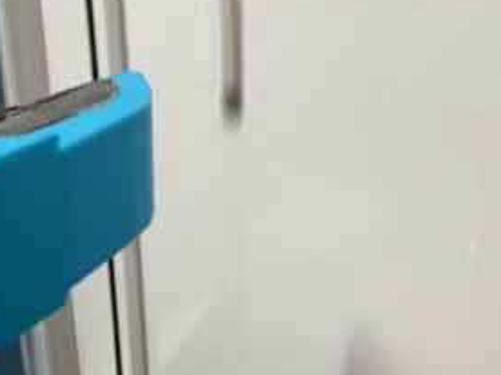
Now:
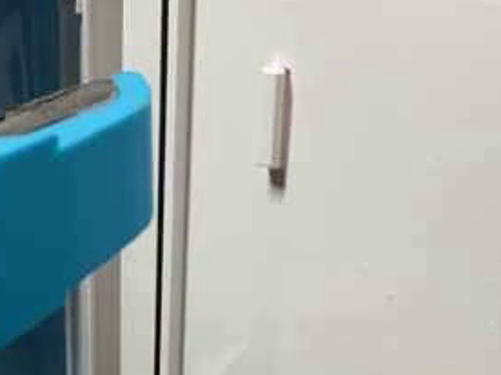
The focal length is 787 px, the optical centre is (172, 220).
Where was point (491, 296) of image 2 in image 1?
[491, 215]
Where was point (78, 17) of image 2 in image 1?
out of view
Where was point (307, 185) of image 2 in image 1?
[267, 105]
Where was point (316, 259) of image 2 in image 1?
[284, 195]
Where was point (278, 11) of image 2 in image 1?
out of view
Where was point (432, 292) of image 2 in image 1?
[421, 218]
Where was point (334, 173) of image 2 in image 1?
[296, 92]
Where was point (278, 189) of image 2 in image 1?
[234, 117]
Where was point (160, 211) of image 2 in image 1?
hidden
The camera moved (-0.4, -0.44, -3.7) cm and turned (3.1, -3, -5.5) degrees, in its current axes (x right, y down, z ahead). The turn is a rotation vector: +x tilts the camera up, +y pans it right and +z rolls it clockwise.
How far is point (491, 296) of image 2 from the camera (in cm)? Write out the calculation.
Same point in image 1: (491, 215)
Lens distortion: small
Without the rotation = (491, 215) rotated by (-3.1, 3, 5.5) degrees = (538, 291)
Disparity in x = 538 − 491 = 47 px
Pixels from centre = 538 − 172 = 366 px
Depth = (focal length × move right − pixels from centre × move ahead) ÷ disparity = (787 × (-0.4) − 366 × (-3.7)) ÷ 47 = (-314.8 − (-1354.2)) ÷ 47 = 1039.4 ÷ 47 = 22.1 cm
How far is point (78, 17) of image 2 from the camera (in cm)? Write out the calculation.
Same point in image 1: out of view, so can't triangulate
Depth ≈ 34.6 cm
